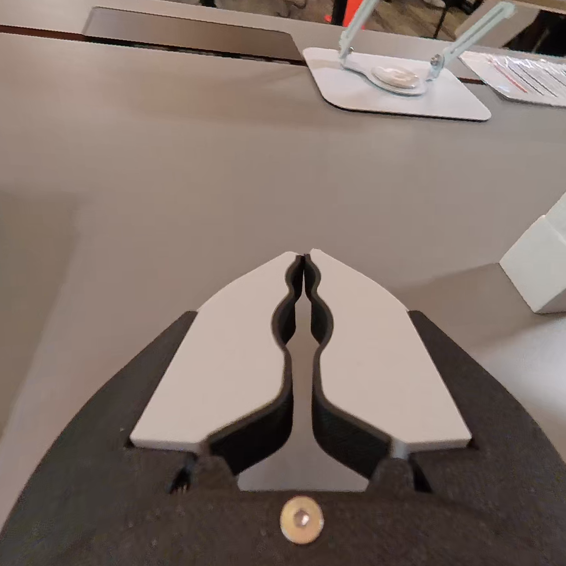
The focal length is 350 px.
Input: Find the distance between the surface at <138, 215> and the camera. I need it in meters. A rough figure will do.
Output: 0.25 meters.
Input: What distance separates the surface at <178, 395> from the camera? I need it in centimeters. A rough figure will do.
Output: 7 centimeters.
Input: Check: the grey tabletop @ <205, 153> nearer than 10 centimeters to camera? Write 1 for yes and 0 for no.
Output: 0
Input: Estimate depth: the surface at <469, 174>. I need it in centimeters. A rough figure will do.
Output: 34 centimeters.
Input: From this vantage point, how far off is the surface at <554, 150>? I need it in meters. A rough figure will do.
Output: 0.40 meters.
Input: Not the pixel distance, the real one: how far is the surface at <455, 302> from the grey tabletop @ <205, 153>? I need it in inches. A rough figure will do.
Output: 9 inches.
